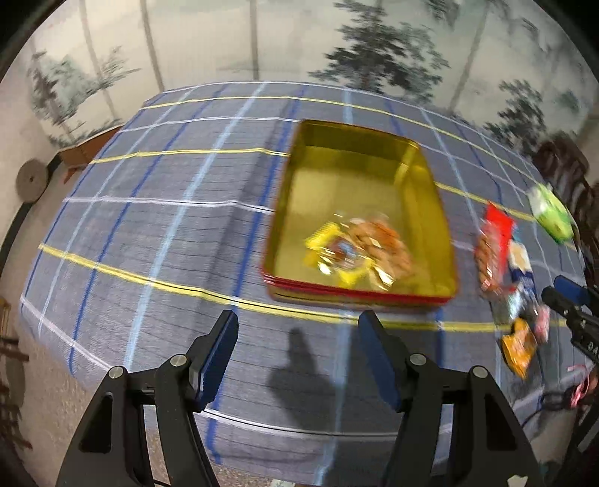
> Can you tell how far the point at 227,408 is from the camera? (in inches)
Depth: 6.3 inches.
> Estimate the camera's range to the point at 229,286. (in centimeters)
Somewhere near 21.3 centimeters.
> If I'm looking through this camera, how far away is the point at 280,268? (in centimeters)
Estimated at 22.4 centimeters.
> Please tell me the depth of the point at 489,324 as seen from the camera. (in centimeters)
Its depth is about 19.7 centimeters.
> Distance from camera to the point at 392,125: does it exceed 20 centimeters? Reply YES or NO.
YES
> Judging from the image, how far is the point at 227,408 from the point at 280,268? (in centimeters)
Just about 14.2 centimeters.
